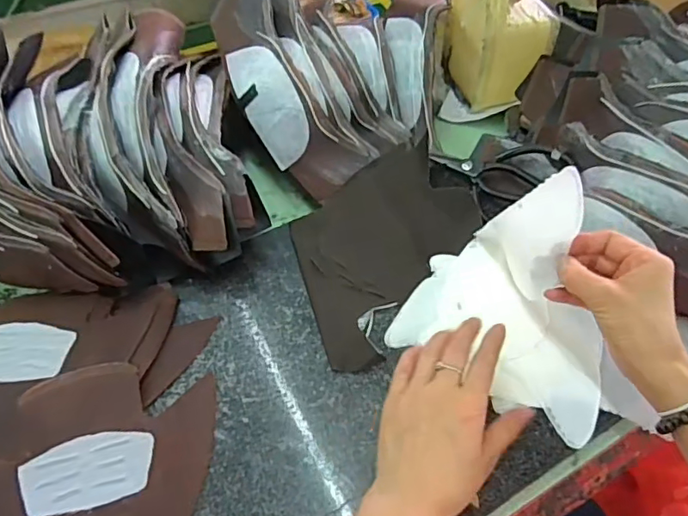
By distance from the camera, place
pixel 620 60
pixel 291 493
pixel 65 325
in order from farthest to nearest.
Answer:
pixel 620 60 > pixel 65 325 > pixel 291 493

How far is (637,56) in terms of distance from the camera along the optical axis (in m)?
0.541

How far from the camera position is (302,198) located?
2.091ft

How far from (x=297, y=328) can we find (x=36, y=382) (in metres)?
0.215

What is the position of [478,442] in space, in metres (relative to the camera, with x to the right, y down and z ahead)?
(0.091, 0.125, 0.360)

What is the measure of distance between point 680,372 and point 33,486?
0.472 m

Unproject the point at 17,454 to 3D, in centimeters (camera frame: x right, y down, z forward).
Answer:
(-24.8, 15.0, 43.0)

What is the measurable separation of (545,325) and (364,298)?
16.7 cm

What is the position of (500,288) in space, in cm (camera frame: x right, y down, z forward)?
(14.6, 2.8, 49.3)

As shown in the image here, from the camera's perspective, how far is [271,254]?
55.7 centimetres

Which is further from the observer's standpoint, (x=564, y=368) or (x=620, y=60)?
(x=620, y=60)

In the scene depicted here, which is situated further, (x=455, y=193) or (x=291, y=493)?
(x=455, y=193)

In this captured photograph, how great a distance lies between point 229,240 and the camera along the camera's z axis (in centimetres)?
51.1

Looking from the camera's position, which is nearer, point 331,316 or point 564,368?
point 564,368

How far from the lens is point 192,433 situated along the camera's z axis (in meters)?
0.448

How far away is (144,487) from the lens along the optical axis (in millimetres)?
423

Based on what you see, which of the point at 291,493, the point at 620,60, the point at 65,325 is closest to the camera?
the point at 291,493

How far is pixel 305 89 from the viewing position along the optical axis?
59.2 centimetres

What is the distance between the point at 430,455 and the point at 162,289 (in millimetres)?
308

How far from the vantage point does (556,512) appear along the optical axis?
43.7 cm

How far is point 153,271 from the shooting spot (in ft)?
1.759

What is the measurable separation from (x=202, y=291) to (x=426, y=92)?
0.350 metres

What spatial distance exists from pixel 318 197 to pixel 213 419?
0.258 metres
